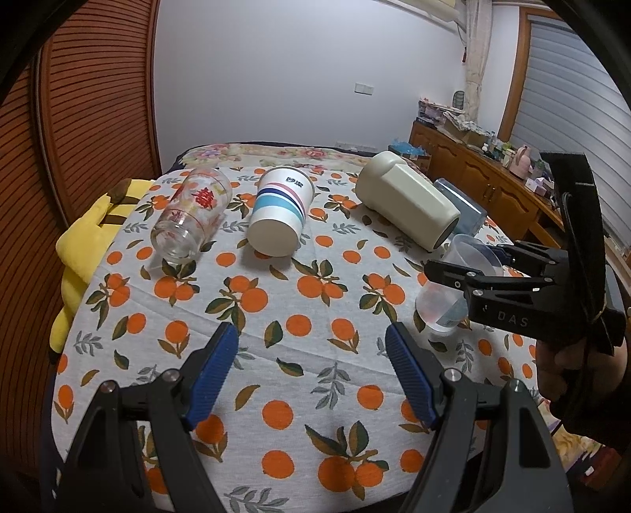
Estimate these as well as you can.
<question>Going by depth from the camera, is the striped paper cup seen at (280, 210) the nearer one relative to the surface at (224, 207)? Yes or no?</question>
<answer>Yes</answer>
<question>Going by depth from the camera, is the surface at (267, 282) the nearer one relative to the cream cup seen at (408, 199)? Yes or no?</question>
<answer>Yes</answer>
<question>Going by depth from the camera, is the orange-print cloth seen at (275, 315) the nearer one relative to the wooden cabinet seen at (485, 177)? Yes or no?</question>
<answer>Yes</answer>
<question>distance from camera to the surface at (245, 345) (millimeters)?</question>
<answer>172</answer>
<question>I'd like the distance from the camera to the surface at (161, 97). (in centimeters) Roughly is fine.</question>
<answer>141</answer>
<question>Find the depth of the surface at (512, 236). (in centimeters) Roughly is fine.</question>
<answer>111</answer>
